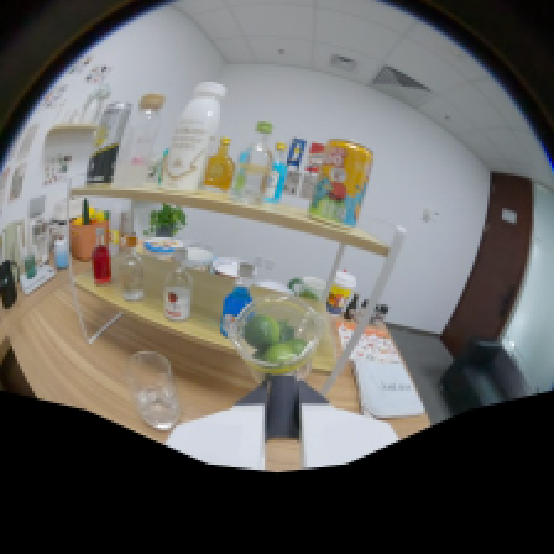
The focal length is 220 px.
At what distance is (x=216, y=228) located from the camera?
2.07m

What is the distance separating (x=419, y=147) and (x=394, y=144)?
32.4 centimetres

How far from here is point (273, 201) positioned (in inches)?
12.08

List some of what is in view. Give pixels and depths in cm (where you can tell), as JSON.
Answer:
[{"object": "yellow can", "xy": [342, 181], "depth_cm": 18.8}, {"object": "wooden desk", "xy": [50, 352]}, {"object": "two-level clear shelf", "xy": [236, 211]}, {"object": "white paper booklet", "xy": [394, 384], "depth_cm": 43.2}, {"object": "blue bottle", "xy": [238, 310]}, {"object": "clear glass cup", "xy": [275, 337]}]

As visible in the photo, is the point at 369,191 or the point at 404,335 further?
the point at 404,335

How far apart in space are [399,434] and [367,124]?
2279mm

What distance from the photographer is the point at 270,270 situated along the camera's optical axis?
7.178ft

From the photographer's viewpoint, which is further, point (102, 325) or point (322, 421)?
point (102, 325)

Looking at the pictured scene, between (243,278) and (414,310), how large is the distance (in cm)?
260.6

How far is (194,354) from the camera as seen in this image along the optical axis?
0.42 meters

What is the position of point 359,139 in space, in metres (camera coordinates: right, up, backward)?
(0.780, 1.312, -1.617)

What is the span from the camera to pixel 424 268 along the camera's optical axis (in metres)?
2.01

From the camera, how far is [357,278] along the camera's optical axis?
213.0 cm

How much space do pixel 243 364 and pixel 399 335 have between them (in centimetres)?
232.8

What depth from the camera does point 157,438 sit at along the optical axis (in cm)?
22.0

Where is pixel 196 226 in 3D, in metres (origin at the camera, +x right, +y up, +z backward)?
(-0.829, 0.539, -2.079)

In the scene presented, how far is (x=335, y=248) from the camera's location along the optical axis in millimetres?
2043

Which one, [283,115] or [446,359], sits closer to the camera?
[283,115]
